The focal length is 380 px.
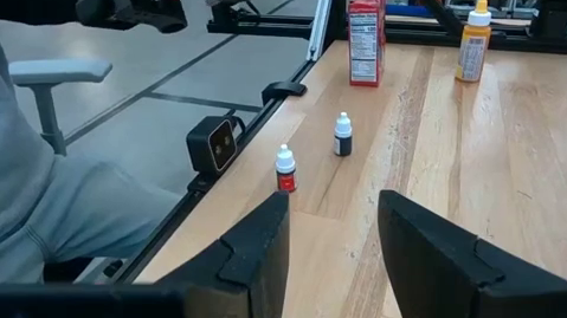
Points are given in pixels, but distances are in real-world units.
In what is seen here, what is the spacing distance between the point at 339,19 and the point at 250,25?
197 mm

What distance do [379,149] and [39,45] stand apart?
4.064 meters

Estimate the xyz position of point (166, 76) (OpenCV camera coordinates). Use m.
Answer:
(-0.861, -0.612, 2.805)

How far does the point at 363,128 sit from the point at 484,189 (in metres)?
0.154

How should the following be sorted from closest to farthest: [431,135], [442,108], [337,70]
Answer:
[431,135], [442,108], [337,70]

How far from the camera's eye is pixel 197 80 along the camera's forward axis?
269.4 centimetres

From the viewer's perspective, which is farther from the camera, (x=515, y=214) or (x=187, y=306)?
(x=515, y=214)

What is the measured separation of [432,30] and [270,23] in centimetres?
32.5

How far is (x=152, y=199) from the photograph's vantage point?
81.1cm

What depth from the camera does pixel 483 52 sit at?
1.671 ft

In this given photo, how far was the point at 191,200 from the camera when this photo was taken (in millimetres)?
377

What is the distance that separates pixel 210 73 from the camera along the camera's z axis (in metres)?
2.780

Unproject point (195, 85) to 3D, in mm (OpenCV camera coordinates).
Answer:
(-604, -510, 2639)

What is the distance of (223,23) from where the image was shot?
794 millimetres

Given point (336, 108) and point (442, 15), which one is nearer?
point (336, 108)

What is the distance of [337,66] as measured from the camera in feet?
2.035

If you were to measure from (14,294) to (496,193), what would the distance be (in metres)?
0.385

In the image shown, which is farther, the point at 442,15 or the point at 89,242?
the point at 89,242

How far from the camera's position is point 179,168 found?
1848mm

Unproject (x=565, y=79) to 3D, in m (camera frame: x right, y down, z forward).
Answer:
(0.402, -0.113, 0.524)

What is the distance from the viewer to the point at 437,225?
0.080m

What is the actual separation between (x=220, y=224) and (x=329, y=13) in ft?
1.569

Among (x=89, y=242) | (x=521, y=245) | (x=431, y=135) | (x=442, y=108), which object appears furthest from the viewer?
(x=89, y=242)
